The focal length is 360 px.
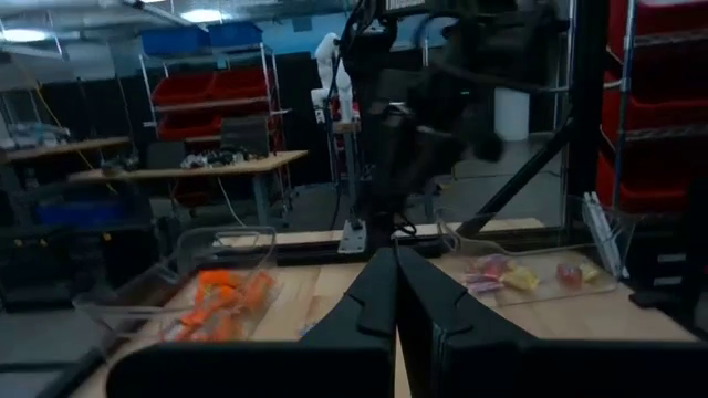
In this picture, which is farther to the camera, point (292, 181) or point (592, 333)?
point (292, 181)

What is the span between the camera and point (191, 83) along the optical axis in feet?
11.284

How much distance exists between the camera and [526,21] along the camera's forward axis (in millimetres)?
353

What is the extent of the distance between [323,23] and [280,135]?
4.349ft

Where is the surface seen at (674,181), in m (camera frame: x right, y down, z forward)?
(1.249, -0.080, 1.392)

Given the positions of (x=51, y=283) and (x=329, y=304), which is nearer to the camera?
(x=329, y=304)

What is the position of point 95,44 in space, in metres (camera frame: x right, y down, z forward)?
(-2.648, -1.599, 3.597)

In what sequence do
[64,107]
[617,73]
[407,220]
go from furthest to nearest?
[64,107], [617,73], [407,220]

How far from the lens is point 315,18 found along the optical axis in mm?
3760

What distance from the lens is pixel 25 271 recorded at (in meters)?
2.226

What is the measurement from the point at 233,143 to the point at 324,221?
41.30 inches

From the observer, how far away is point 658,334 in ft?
1.374

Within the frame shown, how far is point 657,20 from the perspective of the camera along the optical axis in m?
1.162

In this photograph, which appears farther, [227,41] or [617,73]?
[227,41]

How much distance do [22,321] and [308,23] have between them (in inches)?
134.23

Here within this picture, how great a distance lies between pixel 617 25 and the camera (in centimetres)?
122.7

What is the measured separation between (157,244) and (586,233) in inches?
88.81

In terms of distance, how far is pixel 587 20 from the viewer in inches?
21.23

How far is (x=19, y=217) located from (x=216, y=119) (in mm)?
1642

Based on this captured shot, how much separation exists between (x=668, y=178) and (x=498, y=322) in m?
1.812

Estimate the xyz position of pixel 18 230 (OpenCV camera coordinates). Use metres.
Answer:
(-2.135, 0.179, 2.238)

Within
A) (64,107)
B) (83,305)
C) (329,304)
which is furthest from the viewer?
(64,107)

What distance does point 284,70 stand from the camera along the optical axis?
361.7 cm
